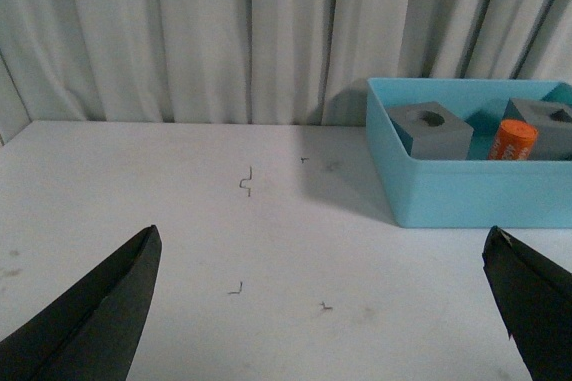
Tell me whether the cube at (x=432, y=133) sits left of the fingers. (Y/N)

N.

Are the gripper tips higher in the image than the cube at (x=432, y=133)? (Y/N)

N.

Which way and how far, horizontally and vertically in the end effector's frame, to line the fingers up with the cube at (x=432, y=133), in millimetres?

Right 185 millimetres, then down 165 millimetres.

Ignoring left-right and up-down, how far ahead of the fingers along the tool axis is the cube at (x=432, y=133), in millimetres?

Approximately 362 millimetres.

